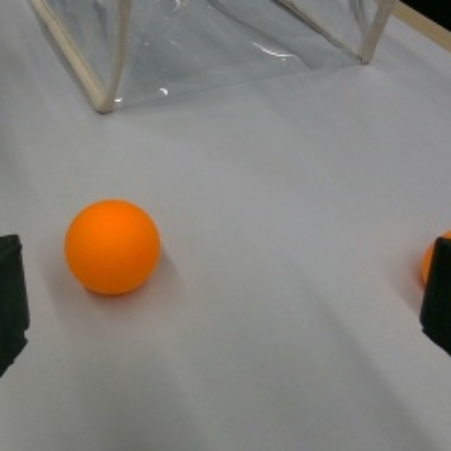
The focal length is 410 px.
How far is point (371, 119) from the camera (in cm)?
29.6
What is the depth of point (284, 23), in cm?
37.5
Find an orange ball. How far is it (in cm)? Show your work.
Pixel: (113, 233)
Edges: (64, 247), (158, 247)
Apparent span = 158 - 64 = 94 px
True span ≈ 3.8 cm
Depth = focal length × true span / apparent span = 410 × 3.8 / 94 = 16.6 cm
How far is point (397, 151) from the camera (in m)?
0.28
